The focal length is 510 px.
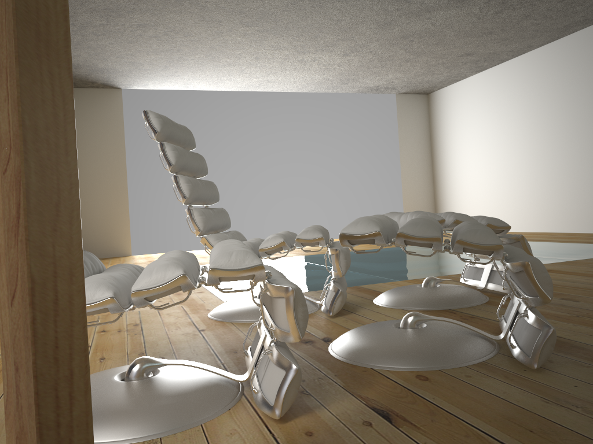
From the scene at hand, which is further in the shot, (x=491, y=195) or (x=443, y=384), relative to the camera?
(x=491, y=195)

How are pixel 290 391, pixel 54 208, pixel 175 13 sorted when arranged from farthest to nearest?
pixel 175 13
pixel 290 391
pixel 54 208

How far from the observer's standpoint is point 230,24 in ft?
17.3

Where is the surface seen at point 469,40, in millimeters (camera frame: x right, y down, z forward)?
(2115, -2040, 6281)

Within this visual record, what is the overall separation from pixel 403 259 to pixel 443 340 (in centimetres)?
295

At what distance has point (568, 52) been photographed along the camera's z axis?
250 inches

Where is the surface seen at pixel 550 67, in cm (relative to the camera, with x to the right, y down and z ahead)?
(327, -180, 662)

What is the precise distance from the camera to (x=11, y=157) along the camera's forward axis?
60 cm

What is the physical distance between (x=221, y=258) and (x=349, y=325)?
1059 mm

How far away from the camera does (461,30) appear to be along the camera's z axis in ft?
19.4

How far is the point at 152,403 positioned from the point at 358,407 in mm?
475

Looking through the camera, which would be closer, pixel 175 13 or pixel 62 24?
pixel 62 24

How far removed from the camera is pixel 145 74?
6.88 m

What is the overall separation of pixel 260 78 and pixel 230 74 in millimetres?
481

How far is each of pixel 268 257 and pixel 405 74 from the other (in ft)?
20.1

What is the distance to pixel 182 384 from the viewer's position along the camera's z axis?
1280mm

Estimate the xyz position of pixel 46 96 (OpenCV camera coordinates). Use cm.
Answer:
(-31, -14, 63)

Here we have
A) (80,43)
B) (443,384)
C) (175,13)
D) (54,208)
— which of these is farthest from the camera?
(80,43)

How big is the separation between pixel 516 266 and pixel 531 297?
0.09 metres

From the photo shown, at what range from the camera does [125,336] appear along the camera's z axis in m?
2.11

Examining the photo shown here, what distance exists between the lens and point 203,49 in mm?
5998

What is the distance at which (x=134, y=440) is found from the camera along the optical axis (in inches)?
42.7

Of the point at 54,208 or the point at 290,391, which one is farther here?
the point at 290,391
